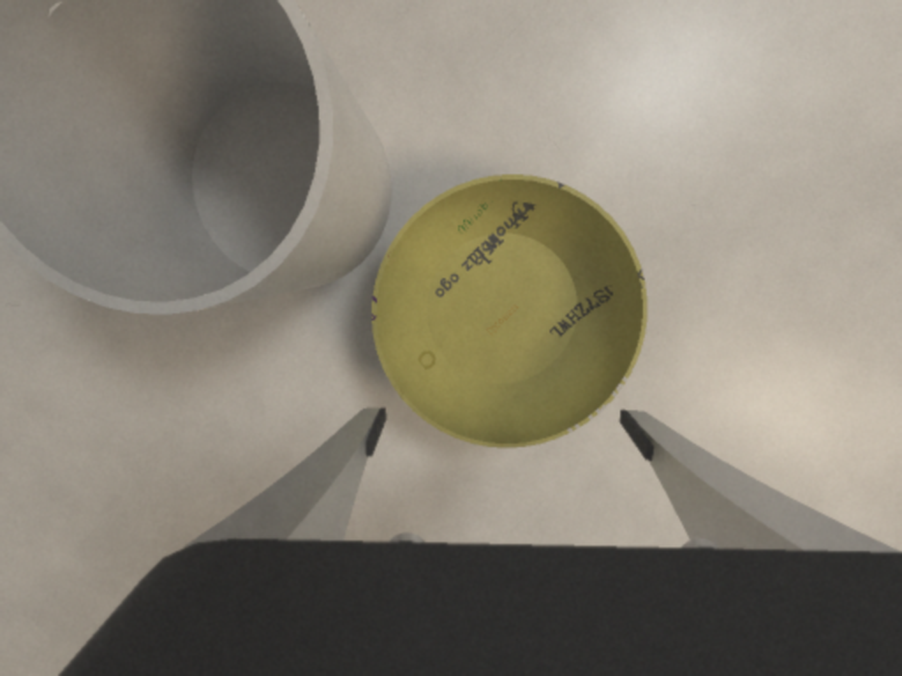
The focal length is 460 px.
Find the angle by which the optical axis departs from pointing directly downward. ~10°
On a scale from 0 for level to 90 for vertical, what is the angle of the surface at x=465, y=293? ~0°
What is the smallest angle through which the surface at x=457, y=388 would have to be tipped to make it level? ~44°
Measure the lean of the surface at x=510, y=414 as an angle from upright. ~38°
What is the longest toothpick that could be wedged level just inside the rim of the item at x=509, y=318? ~0.101 meters
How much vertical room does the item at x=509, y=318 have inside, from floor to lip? ~0.027 meters
